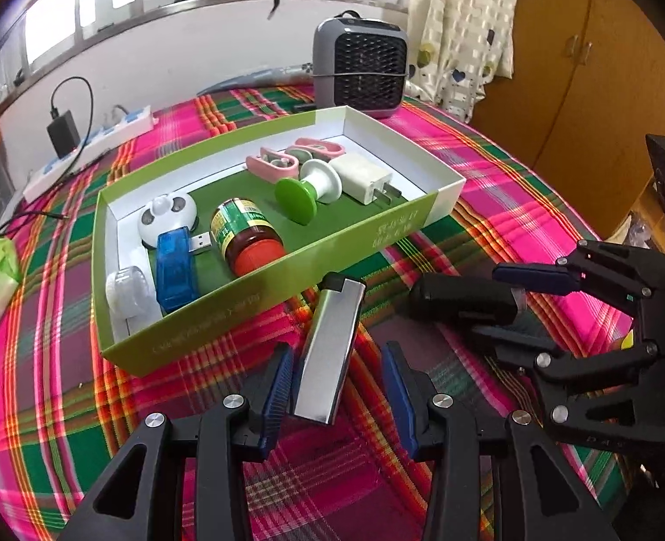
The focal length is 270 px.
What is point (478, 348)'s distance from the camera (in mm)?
126

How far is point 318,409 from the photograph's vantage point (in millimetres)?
102

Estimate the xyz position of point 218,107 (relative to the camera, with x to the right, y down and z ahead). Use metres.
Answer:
(-0.171, -0.245, 0.328)

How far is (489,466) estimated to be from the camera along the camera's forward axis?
92 millimetres

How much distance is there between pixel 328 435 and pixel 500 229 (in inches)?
7.80

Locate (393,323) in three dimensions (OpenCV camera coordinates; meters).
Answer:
(0.032, 0.028, 0.139)

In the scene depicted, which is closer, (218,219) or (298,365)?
(298,365)

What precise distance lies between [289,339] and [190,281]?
0.060 meters

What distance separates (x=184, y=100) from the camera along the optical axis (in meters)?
0.444

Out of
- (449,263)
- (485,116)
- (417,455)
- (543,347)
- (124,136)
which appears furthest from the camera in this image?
(485,116)

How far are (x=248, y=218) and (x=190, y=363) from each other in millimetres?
79

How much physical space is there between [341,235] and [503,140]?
3.389 ft

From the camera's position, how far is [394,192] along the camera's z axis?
7.45 inches

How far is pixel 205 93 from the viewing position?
37.6cm

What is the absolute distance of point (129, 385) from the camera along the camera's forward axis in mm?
104

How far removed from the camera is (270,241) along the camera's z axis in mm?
128

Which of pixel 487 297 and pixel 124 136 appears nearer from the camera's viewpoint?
pixel 487 297

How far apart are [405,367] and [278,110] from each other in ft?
1.124

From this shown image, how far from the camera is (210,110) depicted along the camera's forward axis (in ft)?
1.056

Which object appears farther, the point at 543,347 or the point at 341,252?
the point at 341,252

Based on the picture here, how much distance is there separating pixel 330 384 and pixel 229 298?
5.7 centimetres

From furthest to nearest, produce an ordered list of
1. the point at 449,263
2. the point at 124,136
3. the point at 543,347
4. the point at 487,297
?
1. the point at 124,136
2. the point at 449,263
3. the point at 487,297
4. the point at 543,347

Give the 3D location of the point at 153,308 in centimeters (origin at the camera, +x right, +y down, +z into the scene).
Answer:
(-10.3, 2.1, 13.0)
